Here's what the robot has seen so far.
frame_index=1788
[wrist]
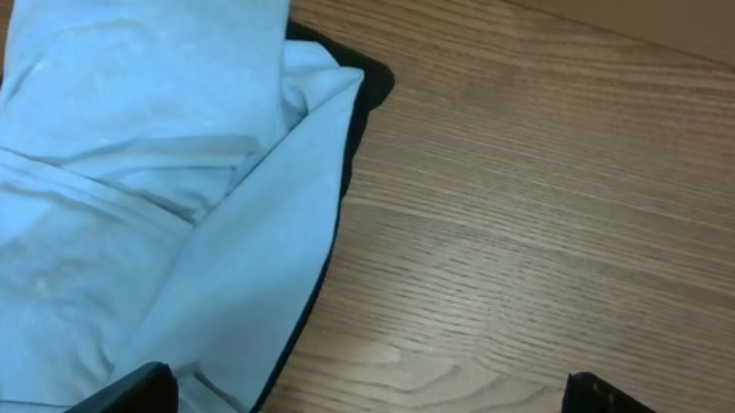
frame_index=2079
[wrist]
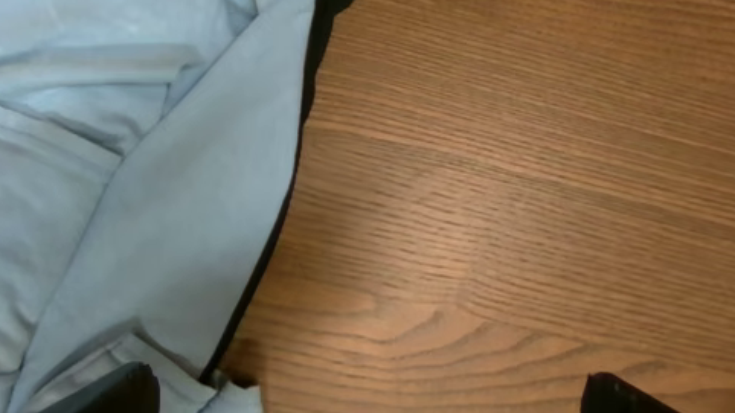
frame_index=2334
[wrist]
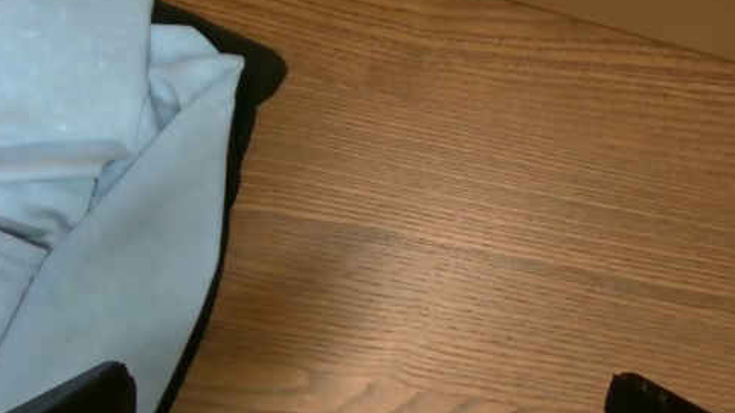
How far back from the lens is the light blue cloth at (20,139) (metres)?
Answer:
0.257m
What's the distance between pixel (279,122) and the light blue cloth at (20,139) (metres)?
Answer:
0.135m
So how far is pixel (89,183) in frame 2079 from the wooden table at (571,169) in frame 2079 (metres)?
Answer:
0.263m
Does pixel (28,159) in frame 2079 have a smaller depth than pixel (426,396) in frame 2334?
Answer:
yep
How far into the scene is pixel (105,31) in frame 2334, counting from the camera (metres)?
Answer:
0.268m
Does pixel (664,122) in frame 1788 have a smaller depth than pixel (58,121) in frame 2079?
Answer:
nope
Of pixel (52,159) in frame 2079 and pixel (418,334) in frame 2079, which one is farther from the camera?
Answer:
pixel (418,334) in frame 2079
